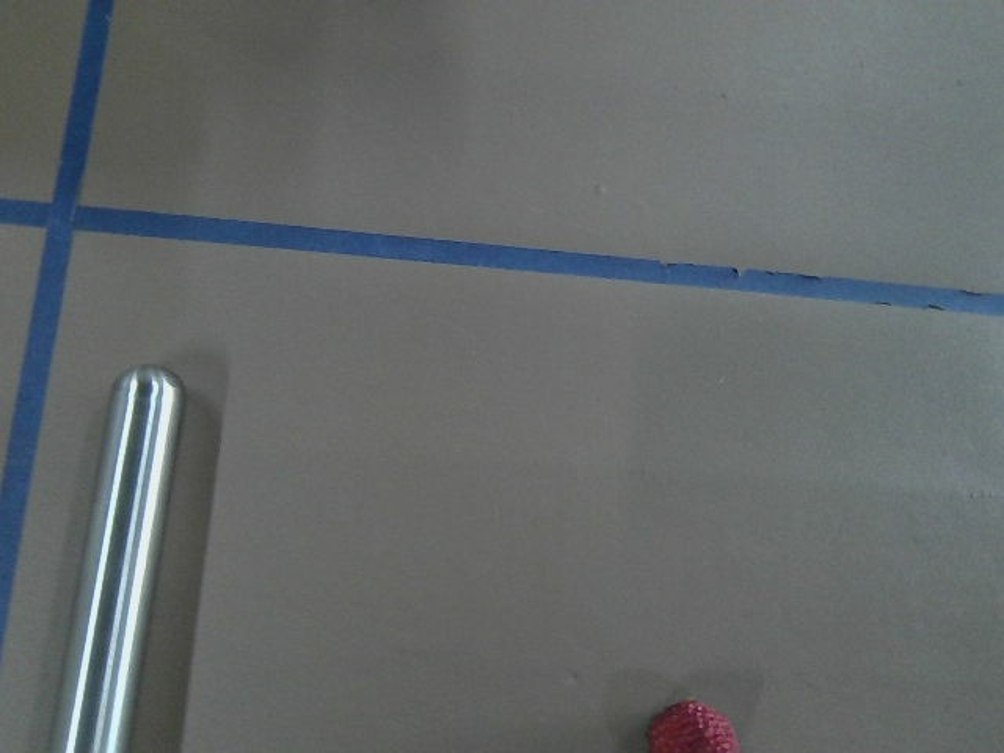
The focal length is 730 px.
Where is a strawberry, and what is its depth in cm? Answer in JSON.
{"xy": [687, 728], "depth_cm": 25.1}
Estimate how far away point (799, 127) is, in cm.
31.5
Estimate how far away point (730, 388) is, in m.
0.294
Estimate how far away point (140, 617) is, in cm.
24.8
